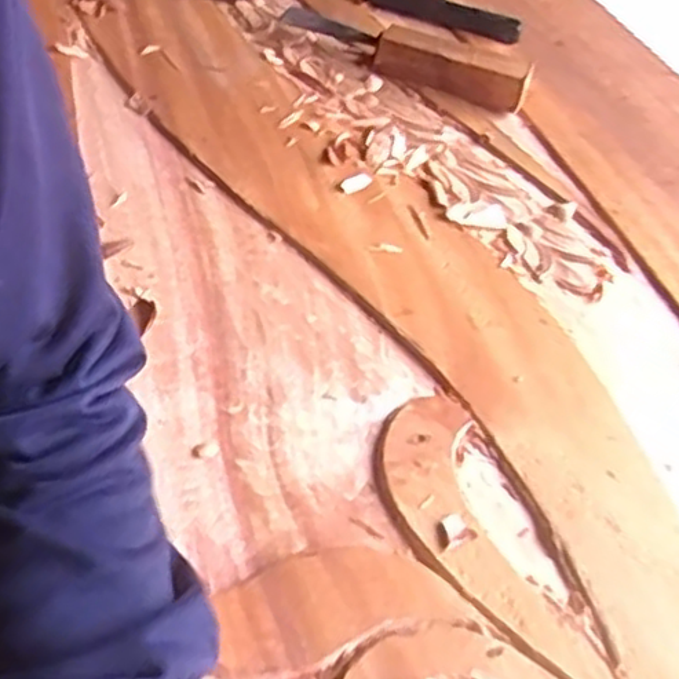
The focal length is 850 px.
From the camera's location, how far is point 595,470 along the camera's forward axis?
46.3 cm

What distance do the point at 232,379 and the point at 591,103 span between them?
1.446 ft

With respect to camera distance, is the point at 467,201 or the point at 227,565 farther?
the point at 467,201

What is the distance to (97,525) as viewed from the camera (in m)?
0.31

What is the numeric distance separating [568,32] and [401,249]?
38.4cm

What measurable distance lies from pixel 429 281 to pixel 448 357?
6.2 centimetres

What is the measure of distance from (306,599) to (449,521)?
8.1cm

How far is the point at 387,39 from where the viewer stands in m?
0.70

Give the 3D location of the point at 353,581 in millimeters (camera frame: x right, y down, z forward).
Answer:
(5, 105, 401)

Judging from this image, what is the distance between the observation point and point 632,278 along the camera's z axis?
574 mm

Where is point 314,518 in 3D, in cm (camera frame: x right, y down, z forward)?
(-1.3, 8.3, 42.3)

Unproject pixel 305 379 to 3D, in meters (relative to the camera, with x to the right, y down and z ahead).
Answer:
(-0.020, 0.020, 0.476)

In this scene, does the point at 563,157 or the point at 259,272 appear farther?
the point at 563,157

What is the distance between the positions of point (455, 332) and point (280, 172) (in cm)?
17.9

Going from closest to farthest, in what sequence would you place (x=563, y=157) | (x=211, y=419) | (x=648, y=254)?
(x=211, y=419)
(x=648, y=254)
(x=563, y=157)

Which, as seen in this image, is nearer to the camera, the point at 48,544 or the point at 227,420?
the point at 48,544

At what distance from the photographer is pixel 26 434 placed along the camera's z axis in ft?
1.02

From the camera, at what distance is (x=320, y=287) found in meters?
0.53

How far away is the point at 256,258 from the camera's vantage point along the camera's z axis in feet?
1.76

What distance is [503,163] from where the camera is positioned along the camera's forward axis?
25.31 inches

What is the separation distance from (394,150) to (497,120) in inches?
4.28

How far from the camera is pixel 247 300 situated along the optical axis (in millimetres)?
509

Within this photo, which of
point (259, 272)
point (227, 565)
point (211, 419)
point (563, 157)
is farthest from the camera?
point (563, 157)
